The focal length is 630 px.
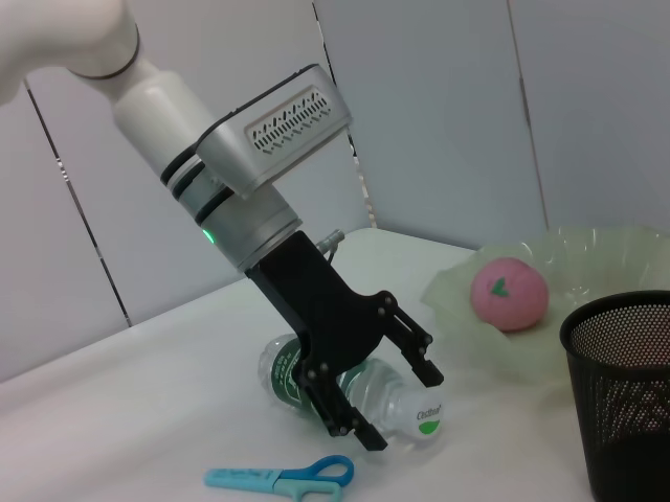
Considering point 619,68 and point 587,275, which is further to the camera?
point 587,275

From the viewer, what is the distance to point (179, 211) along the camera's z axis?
34.26 inches

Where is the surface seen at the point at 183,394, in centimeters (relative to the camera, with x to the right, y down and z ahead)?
(-15.8, 14.3, 63.7)

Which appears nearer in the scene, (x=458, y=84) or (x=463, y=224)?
(x=458, y=84)

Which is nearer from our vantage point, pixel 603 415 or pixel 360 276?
pixel 603 415

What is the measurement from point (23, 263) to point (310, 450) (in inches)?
19.72

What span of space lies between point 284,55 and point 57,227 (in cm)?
38.1

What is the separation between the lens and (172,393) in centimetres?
64.6

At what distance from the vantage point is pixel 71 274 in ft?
2.704

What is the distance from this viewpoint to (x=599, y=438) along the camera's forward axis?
0.330 m

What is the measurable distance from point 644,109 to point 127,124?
1.292 feet

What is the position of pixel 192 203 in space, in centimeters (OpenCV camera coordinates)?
(-9.4, -3.1, 39.9)

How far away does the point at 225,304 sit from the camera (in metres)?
0.853

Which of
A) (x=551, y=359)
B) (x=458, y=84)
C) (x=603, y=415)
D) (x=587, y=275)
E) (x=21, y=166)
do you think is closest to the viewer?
(x=603, y=415)

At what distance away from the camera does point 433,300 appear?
57.9 centimetres

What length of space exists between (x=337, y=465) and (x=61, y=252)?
1.724ft

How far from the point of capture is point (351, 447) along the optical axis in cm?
47.7

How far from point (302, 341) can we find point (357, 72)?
550 millimetres

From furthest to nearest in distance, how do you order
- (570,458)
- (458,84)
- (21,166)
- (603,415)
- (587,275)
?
(21,166) → (458,84) → (587,275) → (570,458) → (603,415)

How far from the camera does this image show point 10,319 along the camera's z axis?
2.623 ft

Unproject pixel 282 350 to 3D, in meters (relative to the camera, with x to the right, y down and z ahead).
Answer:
(-0.051, 0.083, 0.535)

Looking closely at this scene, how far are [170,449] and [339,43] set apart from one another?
582mm

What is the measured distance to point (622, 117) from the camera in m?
0.532
